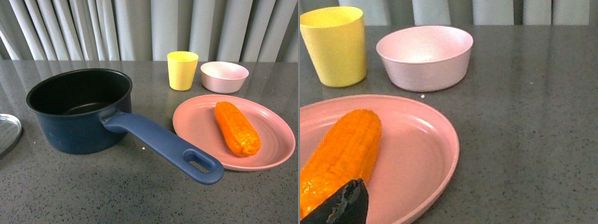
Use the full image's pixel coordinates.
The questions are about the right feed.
depth at the plate at (413, 164) (millimeters): 361
depth reading for the cup at (333, 46) (millimeters): 471
the corn at (339, 158) depth from viewpoint (millimeters): 305
